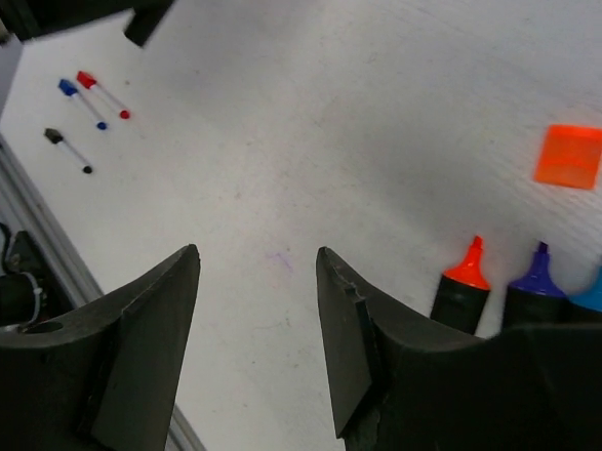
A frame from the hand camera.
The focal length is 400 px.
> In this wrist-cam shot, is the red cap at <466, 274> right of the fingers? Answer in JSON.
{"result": true}
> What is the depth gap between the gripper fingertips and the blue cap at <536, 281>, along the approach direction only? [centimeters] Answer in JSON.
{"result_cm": 2.4}
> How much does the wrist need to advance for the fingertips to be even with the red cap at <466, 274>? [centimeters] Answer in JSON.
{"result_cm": 3.7}
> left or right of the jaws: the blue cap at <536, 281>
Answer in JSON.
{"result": "right"}
